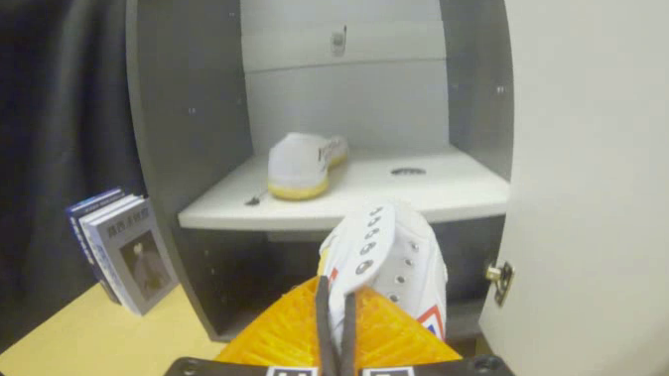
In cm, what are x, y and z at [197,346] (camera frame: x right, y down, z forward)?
(-23.4, 32.1, 46.3)

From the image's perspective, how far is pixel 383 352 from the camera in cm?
9.3

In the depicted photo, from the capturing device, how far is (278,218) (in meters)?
0.279

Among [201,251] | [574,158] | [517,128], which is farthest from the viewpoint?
[201,251]

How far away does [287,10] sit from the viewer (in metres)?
0.428

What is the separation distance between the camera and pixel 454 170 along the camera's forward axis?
36.5 cm

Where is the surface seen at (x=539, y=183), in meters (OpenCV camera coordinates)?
(0.158, 0.000, 0.216)

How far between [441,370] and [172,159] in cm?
29.9

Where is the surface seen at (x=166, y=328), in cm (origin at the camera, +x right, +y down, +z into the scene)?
(-31.1, 31.2, 49.8)

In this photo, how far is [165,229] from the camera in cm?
28.0

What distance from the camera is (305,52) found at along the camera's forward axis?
450 mm

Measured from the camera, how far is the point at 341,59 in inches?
17.74

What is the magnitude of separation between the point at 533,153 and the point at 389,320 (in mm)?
193

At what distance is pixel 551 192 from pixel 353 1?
0.416 metres

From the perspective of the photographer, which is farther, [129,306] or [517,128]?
[129,306]

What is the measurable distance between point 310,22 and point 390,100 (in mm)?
188

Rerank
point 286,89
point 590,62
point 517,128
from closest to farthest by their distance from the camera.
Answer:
point 590,62
point 517,128
point 286,89

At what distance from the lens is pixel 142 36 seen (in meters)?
0.218

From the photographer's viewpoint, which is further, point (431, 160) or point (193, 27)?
point (431, 160)

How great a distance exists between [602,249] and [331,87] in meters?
0.427

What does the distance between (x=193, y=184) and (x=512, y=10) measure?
0.367 m

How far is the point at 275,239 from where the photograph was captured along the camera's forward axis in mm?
583
